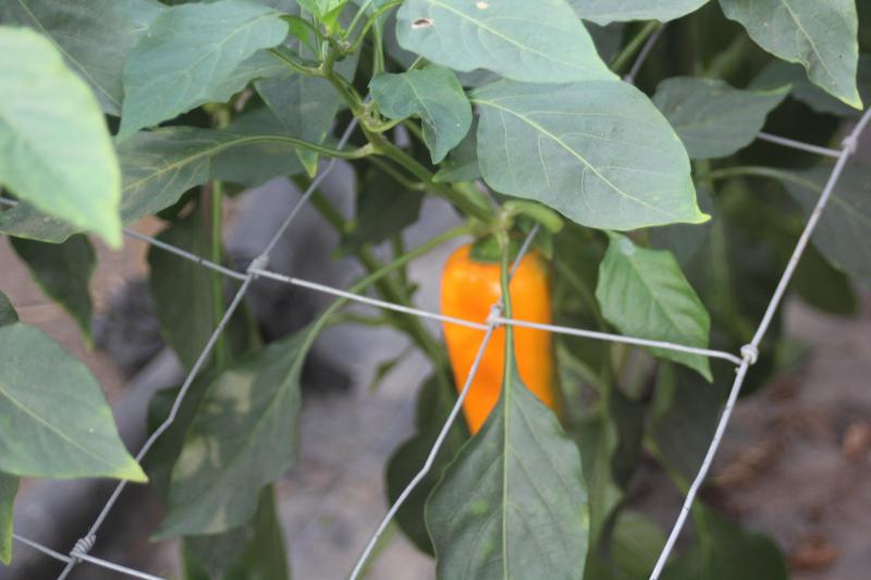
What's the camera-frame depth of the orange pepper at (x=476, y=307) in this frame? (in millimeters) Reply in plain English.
From the lens, the orange pepper at (x=476, y=307) is about 1093 mm away.
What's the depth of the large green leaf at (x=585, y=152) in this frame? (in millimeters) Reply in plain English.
From the lens, the large green leaf at (x=585, y=152) is about 873 mm away.
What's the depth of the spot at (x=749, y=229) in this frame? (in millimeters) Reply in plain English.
From the lens, the spot at (x=749, y=229) is about 1508 mm away.
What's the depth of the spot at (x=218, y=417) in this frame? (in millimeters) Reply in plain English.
From the lens, the spot at (x=218, y=417) is about 1026 mm away.
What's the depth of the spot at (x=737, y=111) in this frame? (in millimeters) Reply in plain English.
From the lens, the spot at (x=737, y=111) is about 1023 mm away.
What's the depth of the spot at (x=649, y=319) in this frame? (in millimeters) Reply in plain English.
From the lens, the spot at (x=649, y=319) is about 949 mm away.
